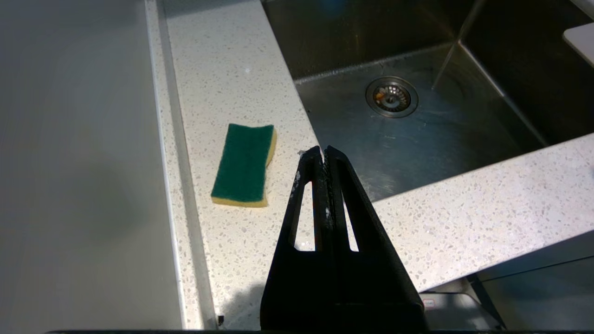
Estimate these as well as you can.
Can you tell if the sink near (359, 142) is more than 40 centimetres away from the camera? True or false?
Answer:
true
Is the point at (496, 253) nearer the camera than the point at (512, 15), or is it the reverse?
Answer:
the point at (496, 253)
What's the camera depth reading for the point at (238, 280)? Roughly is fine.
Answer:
30 centimetres
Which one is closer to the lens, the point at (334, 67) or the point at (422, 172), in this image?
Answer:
the point at (422, 172)
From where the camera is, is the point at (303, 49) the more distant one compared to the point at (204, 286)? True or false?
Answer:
true
